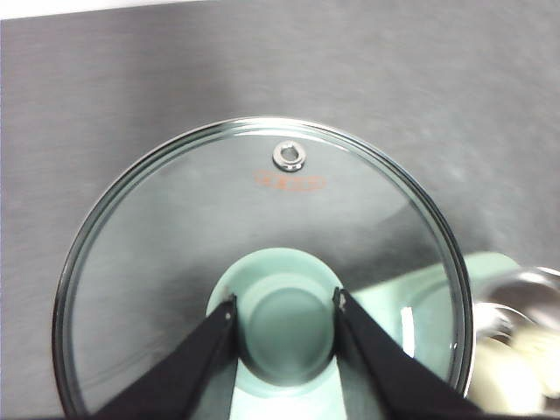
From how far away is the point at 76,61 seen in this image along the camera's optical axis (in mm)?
420

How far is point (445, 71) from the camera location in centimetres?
52.1

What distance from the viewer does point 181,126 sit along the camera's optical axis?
1.397 ft

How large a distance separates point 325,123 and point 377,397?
1.345 ft

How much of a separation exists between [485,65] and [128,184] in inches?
21.23

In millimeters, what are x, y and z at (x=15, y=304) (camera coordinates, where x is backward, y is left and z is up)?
(-349, 237, -83)

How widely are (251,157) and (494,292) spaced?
251mm

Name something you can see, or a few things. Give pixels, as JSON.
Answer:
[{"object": "glass lid", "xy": [174, 236]}]

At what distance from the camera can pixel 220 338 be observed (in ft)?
0.307

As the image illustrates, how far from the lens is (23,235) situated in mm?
365

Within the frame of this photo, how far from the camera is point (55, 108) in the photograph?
1.319 feet

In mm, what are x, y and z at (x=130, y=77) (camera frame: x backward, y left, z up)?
(-428, 167, 143)

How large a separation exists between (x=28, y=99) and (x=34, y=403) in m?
0.285

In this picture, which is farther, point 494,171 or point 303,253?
point 494,171

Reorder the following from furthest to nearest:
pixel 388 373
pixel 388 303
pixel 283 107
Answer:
pixel 283 107, pixel 388 303, pixel 388 373

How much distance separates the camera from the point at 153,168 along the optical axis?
0.153m

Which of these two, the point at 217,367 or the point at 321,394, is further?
the point at 321,394

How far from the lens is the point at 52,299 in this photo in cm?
35.6
